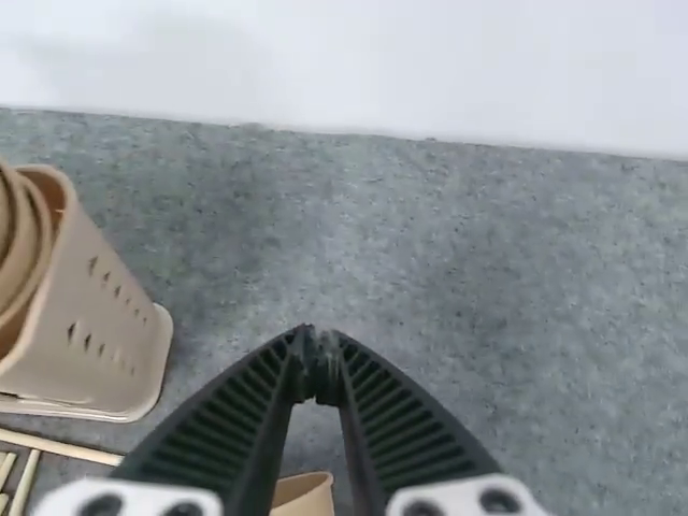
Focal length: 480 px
Q: depth of the pale wall at [344, 55] relative to the surface at [117, 296], how much more
(A) 9 cm
(B) 5 cm
A: A
Q: How far away does the basket at [75, 324] sit from the point where this was shot?
(A) 17 cm
(B) 5 cm
(C) 32 cm
(D) 9 cm
A: A
Q: Farther one, the surface at [393, 315] or the surface at [571, 142]?
(A) the surface at [571, 142]
(B) the surface at [393, 315]
A: A
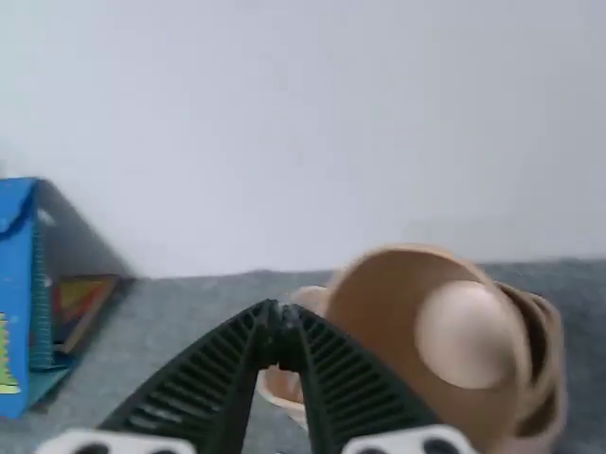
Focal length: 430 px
Q: depth of the surface at [119, 122] relative to the surface at [390, 108], how much more
(A) 2 cm
(B) 8 cm
(C) 3 cm
(D) 5 cm
A: B
Q: How far away does the surface at [108, 250] sit from the point where this was shot?
(A) 58 cm
(B) 125 cm
A: A
Q: Farther one, the surface at [190, 408] or the surface at [268, 101]?
(A) the surface at [268, 101]
(B) the surface at [190, 408]
A: A
